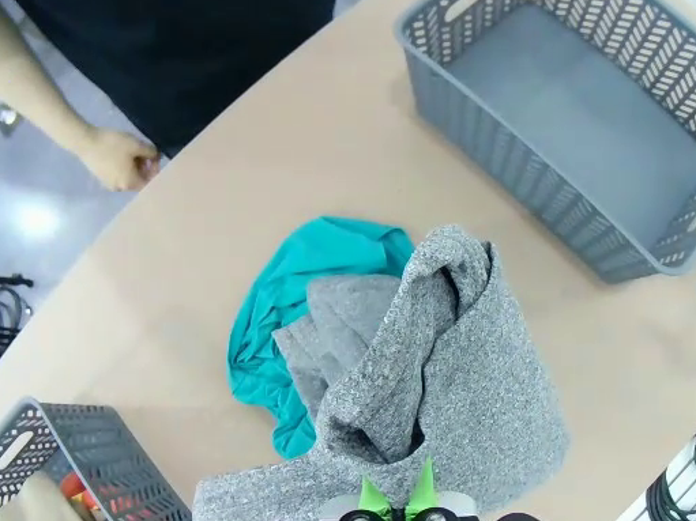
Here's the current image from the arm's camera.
Judging from the image, how far is the spot at pixel (403, 472) from the spot at pixel (44, 176)?
A: 1.33 m
B: 3.91 m
C: 2.73 m
D: 1.91 m
=> D
Estimate depth: the spot at pixel (44, 176).
A: 1.59 m
B: 2.24 m
=> A
What's the z-distance of the spot at pixel (540, 68) from the camera?
A: 0.46 m
B: 0.11 m
C: 0.23 m
D: 0.92 m
=> A
What's the camera depth reading for the spot at pixel (267, 284)?
A: 0.44 m
B: 0.64 m
C: 0.30 m
=> A
How much further from the lens than the spot at pixel (403, 472) is the spot at pixel (64, 8)?
A: 0.13 m
B: 0.06 m
C: 0.27 m
=> C
How far are the spot at pixel (267, 284) and the spot at pixel (540, 68) from each other?
A: 0.23 m
B: 0.35 m
=> B
